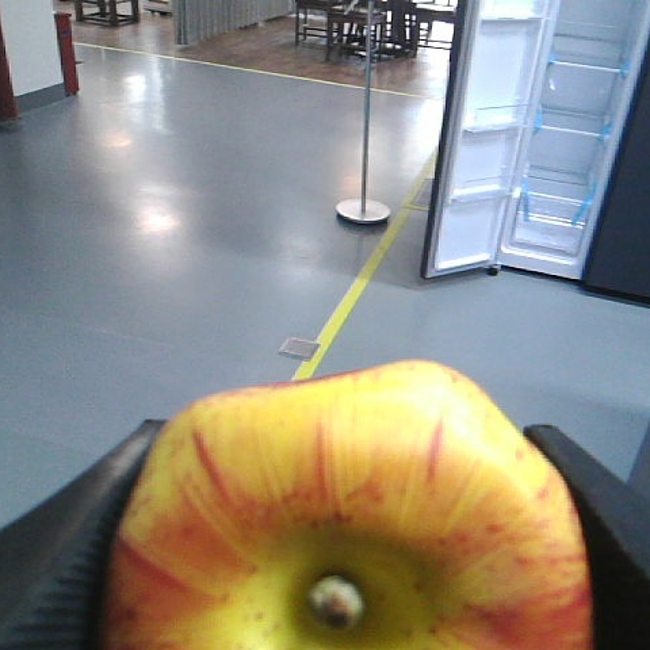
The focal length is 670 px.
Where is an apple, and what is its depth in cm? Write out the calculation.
Position in the image: (371, 508)
Endpoints: (127, 505), (572, 505)
Apparent span = 572 - 127 = 445 px
Physical span ≈ 5.8 cm
Depth = focal length · physical span / apparent span = 670 · 5.8 / 445 = 8.7 cm
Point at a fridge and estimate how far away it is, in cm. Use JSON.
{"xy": [522, 195], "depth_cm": 280.0}
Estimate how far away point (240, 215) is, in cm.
327.2
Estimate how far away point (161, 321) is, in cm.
240.0
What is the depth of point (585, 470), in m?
0.100
